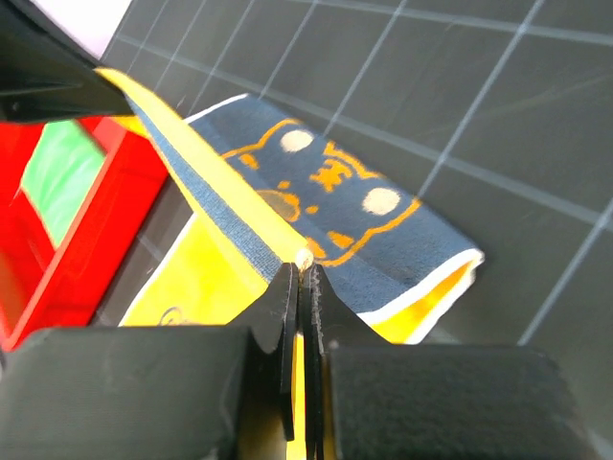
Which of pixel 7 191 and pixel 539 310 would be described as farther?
pixel 7 191

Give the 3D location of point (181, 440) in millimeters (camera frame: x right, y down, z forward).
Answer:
(-10, 16, 29)

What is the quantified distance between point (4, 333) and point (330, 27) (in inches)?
18.95

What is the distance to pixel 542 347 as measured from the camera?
0.694 ft

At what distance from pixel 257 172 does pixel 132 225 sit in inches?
7.67

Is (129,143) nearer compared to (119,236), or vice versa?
(129,143)

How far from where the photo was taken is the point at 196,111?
0.454m

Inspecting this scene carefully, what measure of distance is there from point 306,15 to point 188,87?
18.0cm

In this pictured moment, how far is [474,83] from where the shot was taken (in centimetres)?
27.3

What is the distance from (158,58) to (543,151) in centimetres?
51.5

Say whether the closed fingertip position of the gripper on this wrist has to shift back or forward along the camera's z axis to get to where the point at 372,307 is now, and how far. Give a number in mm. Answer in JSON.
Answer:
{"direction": "forward", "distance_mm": 83}

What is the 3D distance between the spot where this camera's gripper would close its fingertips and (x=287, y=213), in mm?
156

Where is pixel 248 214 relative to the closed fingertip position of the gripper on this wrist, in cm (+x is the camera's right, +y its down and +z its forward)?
(-2.5, -2.5, 2.8)

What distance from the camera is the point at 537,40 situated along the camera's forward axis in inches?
10.08

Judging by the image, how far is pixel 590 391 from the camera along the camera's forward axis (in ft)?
0.641

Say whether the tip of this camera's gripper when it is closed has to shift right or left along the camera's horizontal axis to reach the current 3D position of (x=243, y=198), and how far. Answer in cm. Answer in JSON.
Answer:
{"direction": "left", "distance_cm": 2.8}

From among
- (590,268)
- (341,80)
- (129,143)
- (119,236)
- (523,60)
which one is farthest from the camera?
(119,236)

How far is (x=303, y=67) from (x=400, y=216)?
0.654ft

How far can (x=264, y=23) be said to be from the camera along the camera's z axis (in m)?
0.426

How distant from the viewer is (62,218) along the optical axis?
1.724 feet

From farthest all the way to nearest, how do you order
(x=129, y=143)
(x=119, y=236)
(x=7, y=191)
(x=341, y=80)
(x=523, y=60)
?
(x=7, y=191) > (x=119, y=236) > (x=129, y=143) > (x=341, y=80) > (x=523, y=60)

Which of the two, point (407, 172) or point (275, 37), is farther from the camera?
point (275, 37)

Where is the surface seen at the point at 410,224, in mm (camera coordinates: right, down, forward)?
(71, -3, 261)

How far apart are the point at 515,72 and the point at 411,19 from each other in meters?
0.108

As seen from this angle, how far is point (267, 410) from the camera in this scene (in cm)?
5.8

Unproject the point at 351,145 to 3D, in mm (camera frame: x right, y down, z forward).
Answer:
(37, -72, 318)

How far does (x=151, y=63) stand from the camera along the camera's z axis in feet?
1.794
